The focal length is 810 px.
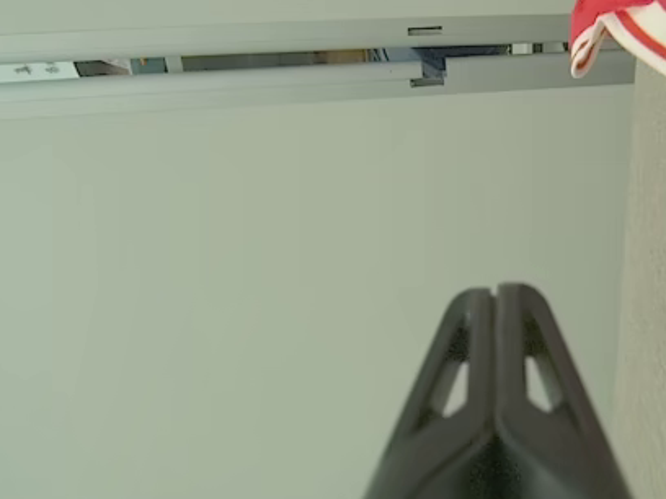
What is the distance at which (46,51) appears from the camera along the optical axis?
0.883 meters

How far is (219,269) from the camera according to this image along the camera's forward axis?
3.202ft

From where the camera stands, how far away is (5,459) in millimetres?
1125

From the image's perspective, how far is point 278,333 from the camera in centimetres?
100.5

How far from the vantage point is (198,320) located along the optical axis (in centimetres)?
100.8

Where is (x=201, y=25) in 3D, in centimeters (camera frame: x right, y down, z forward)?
(-13.2, -23.1, 85.6)

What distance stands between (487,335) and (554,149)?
0.804m

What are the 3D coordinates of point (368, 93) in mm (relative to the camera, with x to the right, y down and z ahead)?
(39, -167, 865)

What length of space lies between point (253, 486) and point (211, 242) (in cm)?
36.0

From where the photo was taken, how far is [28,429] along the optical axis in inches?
43.40

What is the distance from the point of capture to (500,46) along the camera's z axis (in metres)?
0.823

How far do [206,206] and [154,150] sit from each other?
8.2 centimetres

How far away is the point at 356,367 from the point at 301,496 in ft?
0.728

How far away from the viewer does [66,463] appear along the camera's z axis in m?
1.122

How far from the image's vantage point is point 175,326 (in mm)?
1015

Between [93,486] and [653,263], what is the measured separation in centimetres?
90.8

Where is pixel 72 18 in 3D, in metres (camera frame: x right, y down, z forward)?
(-0.262, -0.236, 0.869)
